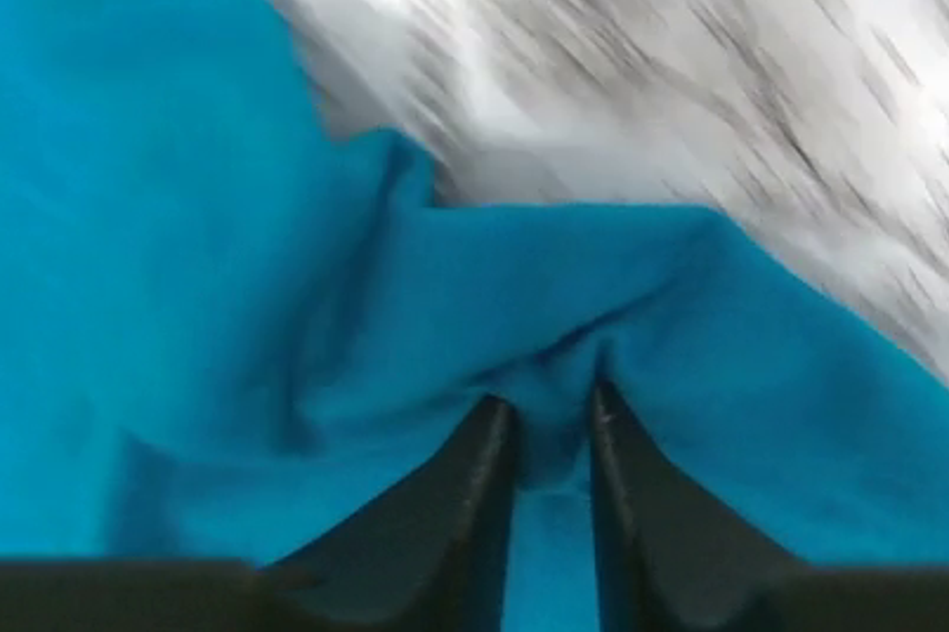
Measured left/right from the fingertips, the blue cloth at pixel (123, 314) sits 2.6 inches to the left.
